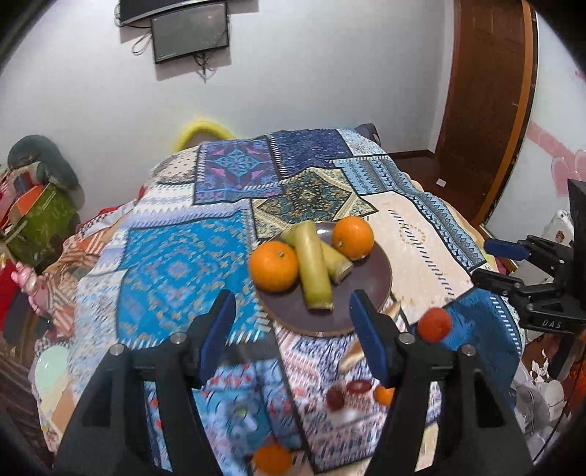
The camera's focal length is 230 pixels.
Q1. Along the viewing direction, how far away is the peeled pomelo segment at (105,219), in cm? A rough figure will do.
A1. Not found.

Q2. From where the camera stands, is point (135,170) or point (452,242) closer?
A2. Point (452,242).

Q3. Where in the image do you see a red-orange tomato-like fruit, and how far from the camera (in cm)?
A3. (433,324), 22 cm

